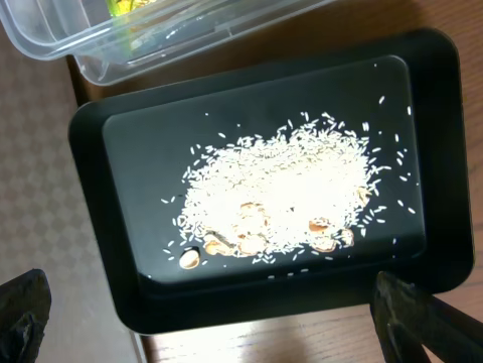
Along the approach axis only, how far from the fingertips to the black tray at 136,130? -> The forward distance from the fingertips along the approach axis to the black tray at 136,130 is 190 millimeters.
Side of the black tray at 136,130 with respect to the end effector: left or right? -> To line up with the black tray at 136,130, the gripper must shift left.
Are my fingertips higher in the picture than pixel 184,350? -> Yes.
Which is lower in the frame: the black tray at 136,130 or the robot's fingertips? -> The robot's fingertips are lower in the frame.
